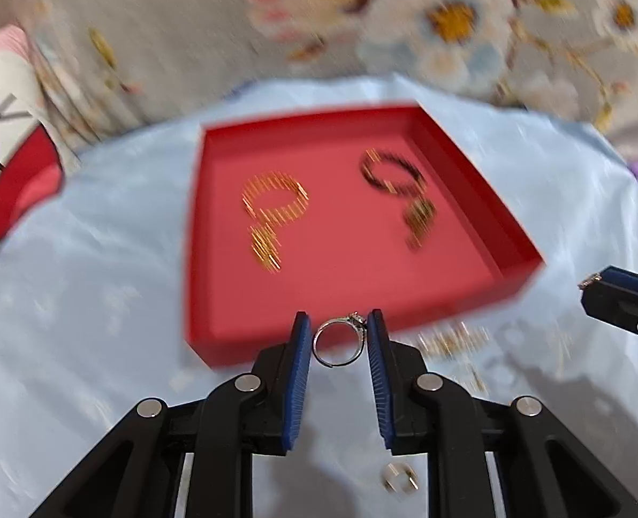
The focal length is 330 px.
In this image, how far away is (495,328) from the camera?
21.6cm

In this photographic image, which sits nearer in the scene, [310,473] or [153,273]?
[310,473]

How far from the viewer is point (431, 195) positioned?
1.010 ft

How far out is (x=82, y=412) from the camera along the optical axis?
17.1 centimetres

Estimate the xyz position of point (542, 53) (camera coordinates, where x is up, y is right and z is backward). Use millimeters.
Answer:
(297, 327, -329)

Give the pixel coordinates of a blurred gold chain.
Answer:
[450,342]

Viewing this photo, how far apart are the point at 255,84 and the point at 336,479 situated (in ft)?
1.500

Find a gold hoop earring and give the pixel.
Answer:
(401, 479)

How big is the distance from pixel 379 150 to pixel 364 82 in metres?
0.124

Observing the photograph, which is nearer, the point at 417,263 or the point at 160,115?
the point at 417,263

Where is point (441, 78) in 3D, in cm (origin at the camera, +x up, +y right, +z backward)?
(25.3, 17.2, -39.0)

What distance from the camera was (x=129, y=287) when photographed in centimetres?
25.2

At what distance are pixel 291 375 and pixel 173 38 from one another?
44.2 cm

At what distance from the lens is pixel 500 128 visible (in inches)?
14.38

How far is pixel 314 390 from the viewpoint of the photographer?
195 mm

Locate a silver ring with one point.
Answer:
(338,342)

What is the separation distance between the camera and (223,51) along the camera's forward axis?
35.8 centimetres

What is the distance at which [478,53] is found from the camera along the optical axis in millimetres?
351

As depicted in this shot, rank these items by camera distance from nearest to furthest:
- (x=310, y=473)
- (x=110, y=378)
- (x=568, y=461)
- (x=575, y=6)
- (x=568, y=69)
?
(x=568, y=461) → (x=310, y=473) → (x=110, y=378) → (x=575, y=6) → (x=568, y=69)

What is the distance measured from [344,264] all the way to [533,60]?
1.390ft

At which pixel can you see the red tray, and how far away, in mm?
[476,203], 269 mm
